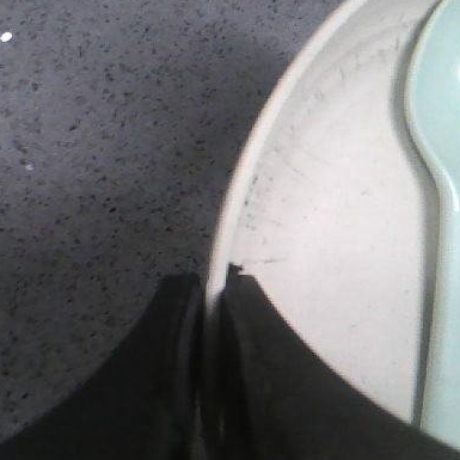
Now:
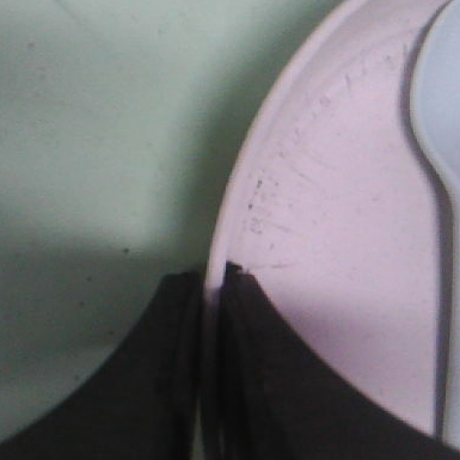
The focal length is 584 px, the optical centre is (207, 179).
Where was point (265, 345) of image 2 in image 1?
on the gripper
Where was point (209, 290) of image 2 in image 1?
on the gripper
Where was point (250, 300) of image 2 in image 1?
on the gripper
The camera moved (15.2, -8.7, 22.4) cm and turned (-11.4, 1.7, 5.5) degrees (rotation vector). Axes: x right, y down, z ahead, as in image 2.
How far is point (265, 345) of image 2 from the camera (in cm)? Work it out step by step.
Same point in image 1: it moves with the camera, so can't triangulate
Depth by eye: about 9.0 cm
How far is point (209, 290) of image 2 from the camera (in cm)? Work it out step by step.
Same point in image 1: it moves with the camera, so can't triangulate
Depth by eye: about 11.7 cm
